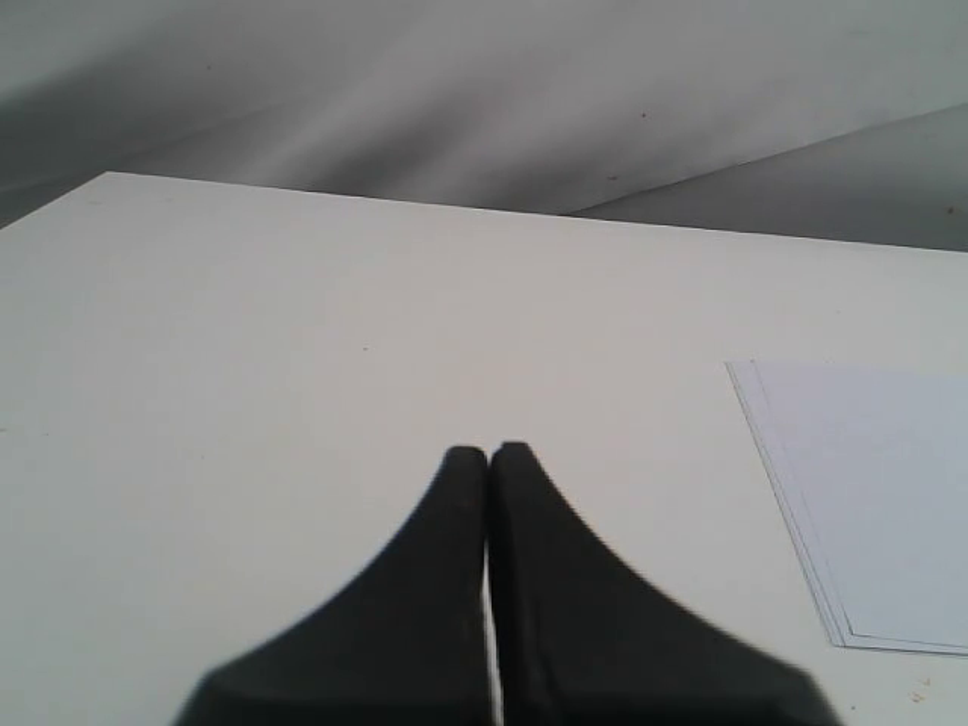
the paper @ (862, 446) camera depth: 42.4 cm
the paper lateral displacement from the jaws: right 21.3 cm
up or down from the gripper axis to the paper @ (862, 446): down
